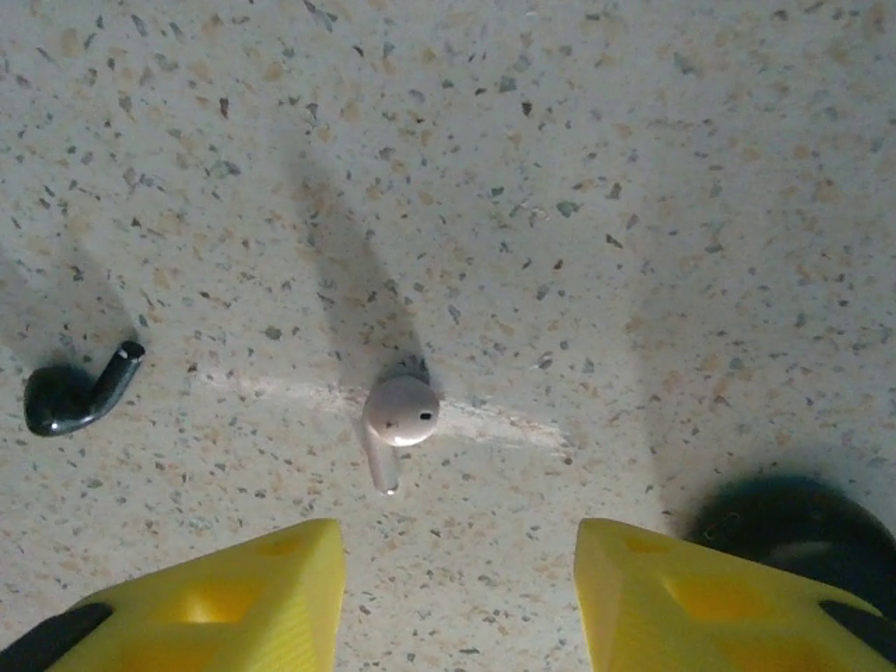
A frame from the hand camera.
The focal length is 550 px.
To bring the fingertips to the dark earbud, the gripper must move nine centimetres left, zero centimetres up and four centimetres forward.
